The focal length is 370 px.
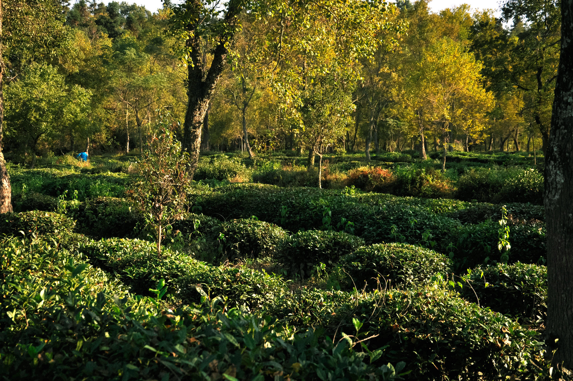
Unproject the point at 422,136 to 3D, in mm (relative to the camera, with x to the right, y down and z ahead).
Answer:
(10606, -4224, 28594)

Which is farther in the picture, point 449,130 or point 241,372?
point 449,130

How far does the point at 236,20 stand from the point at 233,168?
9912 millimetres

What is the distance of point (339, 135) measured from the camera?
613 inches

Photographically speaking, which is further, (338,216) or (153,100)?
(153,100)

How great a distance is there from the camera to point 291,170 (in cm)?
1933

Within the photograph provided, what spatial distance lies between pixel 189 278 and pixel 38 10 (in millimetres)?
11941

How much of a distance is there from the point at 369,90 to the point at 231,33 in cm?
2628

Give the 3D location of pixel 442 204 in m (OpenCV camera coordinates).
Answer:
(4.01, 0.36, 9.38)

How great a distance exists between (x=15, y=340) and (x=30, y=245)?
2858 mm

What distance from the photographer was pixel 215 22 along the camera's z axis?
936 centimetres

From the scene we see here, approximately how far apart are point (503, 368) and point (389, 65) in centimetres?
3386

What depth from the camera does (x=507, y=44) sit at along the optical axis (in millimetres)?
22891

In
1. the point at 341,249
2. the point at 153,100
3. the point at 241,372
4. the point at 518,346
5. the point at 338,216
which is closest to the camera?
the point at 241,372

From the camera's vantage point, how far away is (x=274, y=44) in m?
7.99

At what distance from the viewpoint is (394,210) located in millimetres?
8172

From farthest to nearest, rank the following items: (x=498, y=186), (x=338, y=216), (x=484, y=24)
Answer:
(x=484, y=24)
(x=498, y=186)
(x=338, y=216)

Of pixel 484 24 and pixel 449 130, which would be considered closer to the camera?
pixel 449 130

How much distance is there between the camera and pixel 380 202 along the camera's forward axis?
931 centimetres

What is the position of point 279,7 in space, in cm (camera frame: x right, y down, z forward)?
(-14, -372, 743)

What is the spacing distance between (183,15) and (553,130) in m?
8.34

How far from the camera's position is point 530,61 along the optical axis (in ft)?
62.1

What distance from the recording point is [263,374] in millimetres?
1615
